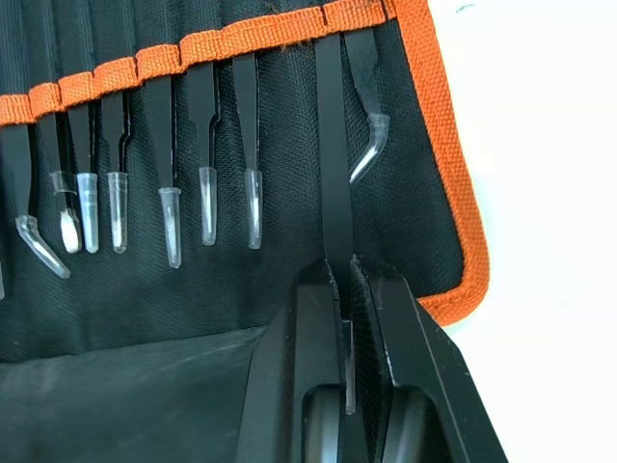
Seen from the camera, the spot at pixel column 525, row 315 lies at a depth of 10 centimetres.
Taking depth into account, the spot at pixel column 508, row 185 and the spot at pixel column 525, row 315 are 4 centimetres apart.
The range from the camera to the spot at pixel column 328, row 159 is 11 centimetres.
The estimated distance from the spot at pixel column 236, row 368 to the spot at pixel column 408, row 31 is 11 centimetres.
The spot at pixel column 236, row 368 sits 10 centimetres from the camera.
Seen from the camera, the spot at pixel column 185, row 154 lies at a depth of 12 centimetres.
